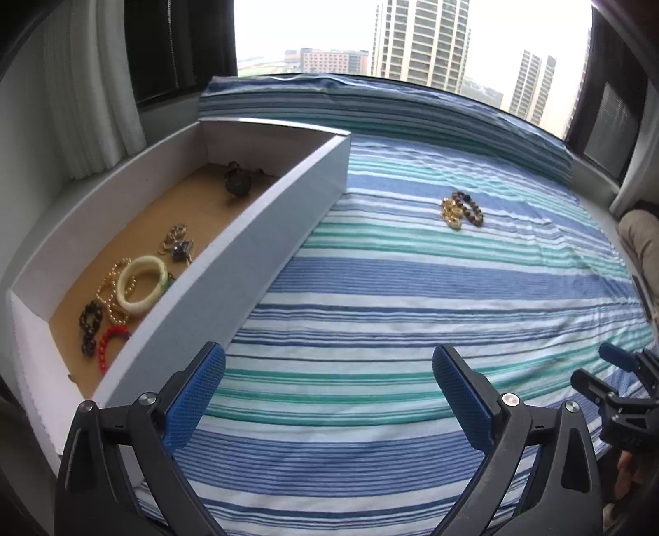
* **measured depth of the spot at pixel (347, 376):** 218 millimetres.
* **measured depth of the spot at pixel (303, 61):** 565 millimetres.
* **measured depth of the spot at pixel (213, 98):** 507 millimetres.
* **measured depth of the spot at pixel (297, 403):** 200 millimetres.
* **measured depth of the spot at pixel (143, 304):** 234 millimetres.
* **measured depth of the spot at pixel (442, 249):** 323 millimetres.
